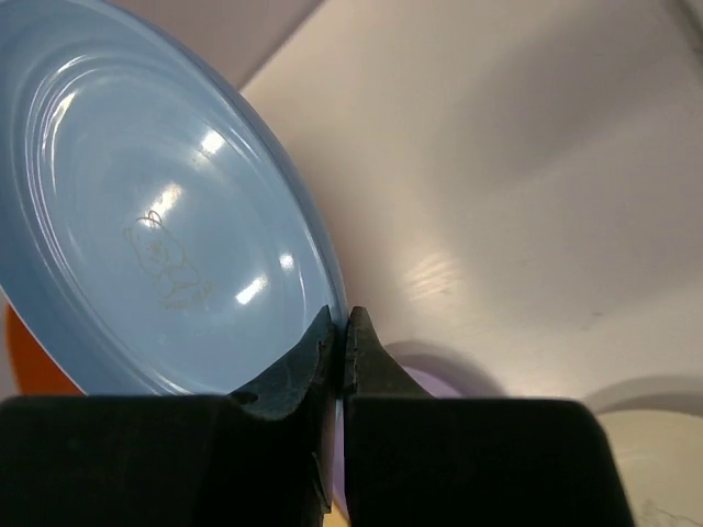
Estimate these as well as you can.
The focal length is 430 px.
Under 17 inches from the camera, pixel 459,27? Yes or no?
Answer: Yes
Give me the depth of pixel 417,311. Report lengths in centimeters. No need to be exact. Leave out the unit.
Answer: 39
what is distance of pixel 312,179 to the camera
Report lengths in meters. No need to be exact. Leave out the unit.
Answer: 0.43
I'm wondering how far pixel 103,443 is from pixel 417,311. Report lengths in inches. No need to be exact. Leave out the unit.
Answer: 14
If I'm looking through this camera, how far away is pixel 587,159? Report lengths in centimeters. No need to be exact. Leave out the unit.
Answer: 30
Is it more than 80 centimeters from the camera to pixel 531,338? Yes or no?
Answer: No
